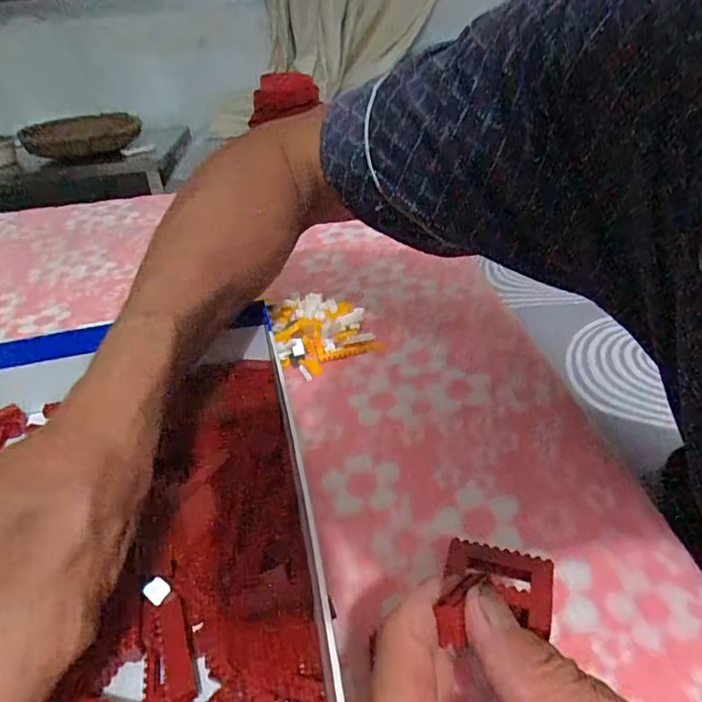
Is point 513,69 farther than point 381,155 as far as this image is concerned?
No

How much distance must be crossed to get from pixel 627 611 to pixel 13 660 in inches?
9.09

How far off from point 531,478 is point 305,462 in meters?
0.127

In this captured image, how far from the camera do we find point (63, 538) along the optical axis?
171 millimetres

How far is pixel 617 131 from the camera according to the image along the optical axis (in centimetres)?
27.2

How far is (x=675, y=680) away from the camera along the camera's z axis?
8.09 inches

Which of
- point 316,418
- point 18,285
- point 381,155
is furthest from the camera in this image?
point 18,285

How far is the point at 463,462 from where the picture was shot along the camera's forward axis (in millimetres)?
308

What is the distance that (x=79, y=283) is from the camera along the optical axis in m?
0.550

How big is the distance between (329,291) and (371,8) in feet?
0.836

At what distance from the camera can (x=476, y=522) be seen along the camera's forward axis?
0.902 feet

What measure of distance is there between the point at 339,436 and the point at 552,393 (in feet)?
0.453

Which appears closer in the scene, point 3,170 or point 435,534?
point 435,534

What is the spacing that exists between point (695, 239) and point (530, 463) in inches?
5.96

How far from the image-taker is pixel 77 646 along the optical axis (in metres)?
0.166

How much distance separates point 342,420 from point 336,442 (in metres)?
0.020

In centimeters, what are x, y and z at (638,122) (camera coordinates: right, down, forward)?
(14.4, -11.4, 26.5)

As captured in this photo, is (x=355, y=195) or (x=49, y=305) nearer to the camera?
(x=355, y=195)

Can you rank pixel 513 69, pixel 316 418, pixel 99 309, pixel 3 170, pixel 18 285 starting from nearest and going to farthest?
pixel 513 69 → pixel 316 418 → pixel 99 309 → pixel 18 285 → pixel 3 170

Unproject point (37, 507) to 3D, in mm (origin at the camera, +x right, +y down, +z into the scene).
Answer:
(-99, 50, 168)

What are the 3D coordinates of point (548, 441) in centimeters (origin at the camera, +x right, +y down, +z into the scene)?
(11.5, 5.3, 30.9)

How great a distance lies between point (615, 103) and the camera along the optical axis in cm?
26.2

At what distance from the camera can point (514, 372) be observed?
0.365 meters
